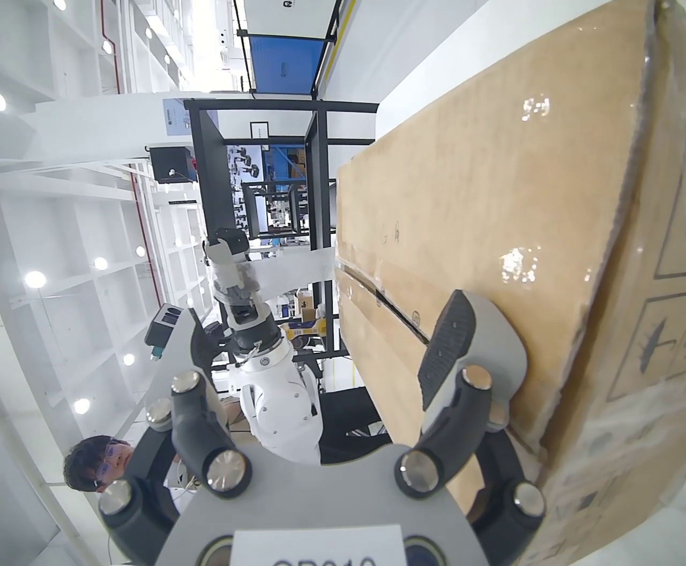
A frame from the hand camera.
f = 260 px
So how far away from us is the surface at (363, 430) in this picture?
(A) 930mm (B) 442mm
A
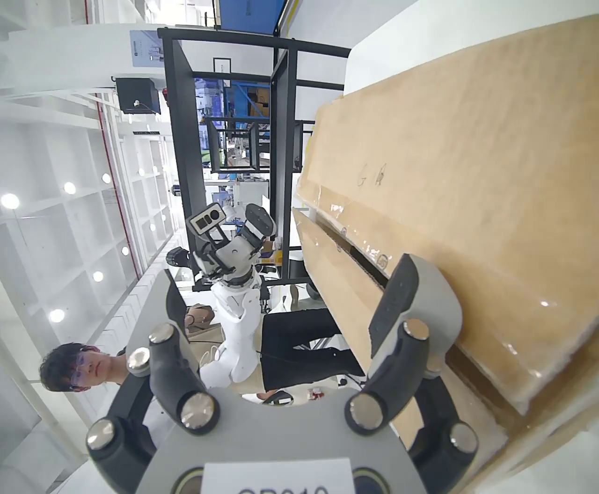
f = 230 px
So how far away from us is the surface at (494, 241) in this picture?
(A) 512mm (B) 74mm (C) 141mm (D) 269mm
B
